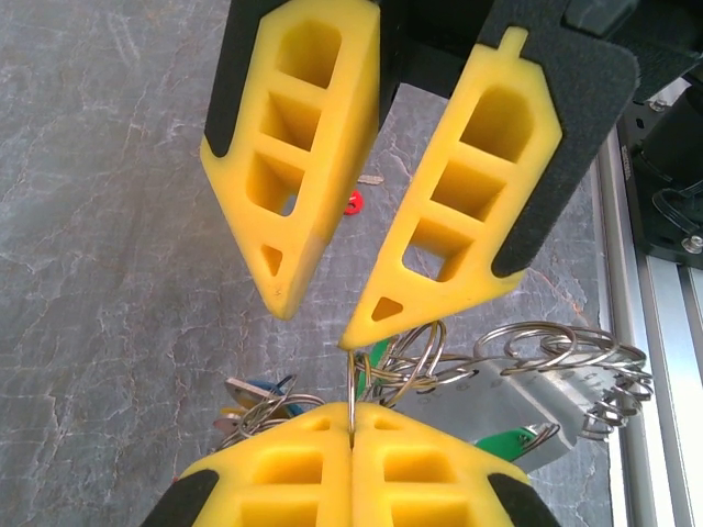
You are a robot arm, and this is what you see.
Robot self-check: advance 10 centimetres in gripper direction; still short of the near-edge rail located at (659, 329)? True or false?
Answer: true
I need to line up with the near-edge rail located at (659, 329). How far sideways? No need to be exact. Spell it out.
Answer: twenty centimetres right
